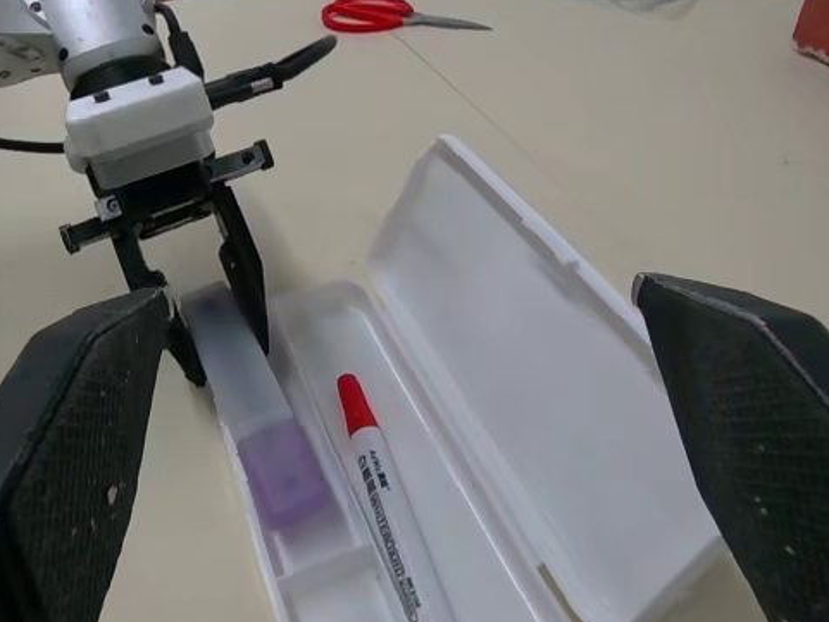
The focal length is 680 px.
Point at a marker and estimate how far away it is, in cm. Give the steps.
Location: (392, 521)
Edge pixels: (370, 522), (410, 506)
Span in the image = √((410 - 370)² + (522 - 506)²) = 43 px
Real span ≈ 1.7 cm
Depth = focal length · real span / span in the image = 680 · 1.7 / 43 = 26.9 cm
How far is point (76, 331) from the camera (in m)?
0.078
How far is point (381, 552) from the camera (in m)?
0.253
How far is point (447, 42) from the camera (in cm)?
62.9
